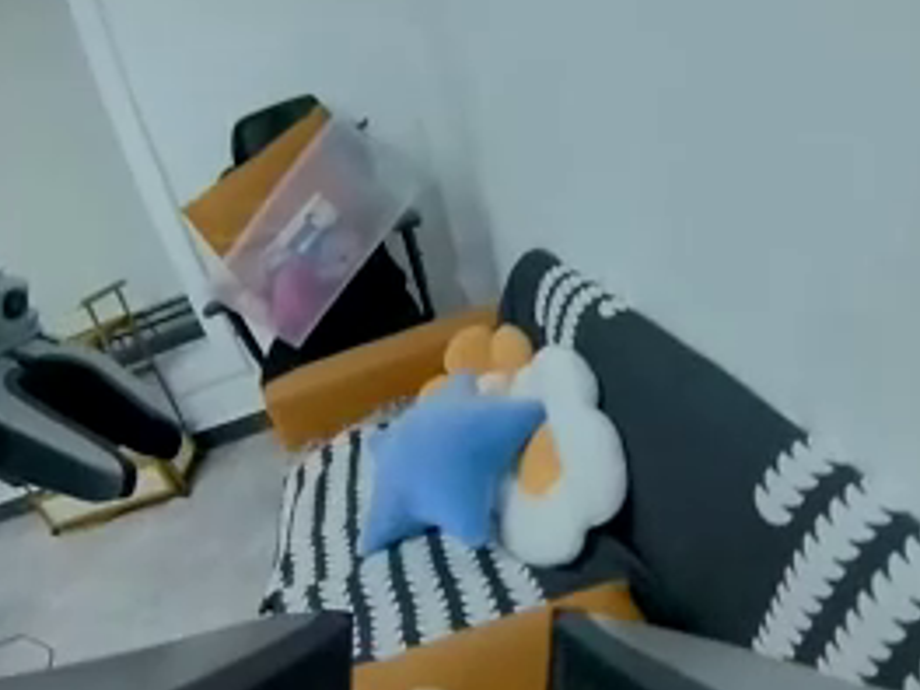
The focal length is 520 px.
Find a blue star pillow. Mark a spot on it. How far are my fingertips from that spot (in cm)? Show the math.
Where the fingertips would meet: at (427, 606), depth ≈ 10.7 cm
Blue star pillow: at (442, 464), depth ≈ 76.5 cm
Ahead = object depth − fingertip depth = 76.5 − 10.7 = 65.8 cm
Right of the fingertips ≈ -1.8 cm
Down from the fingertips ≈ 10.3 cm
Total distance = √(ahead² + right² + down²) = √(65.8² + (-1.8)² + 10.3²) = 66.6 cm
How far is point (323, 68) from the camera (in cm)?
153.1
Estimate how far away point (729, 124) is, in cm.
39.0
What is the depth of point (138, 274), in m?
1.844
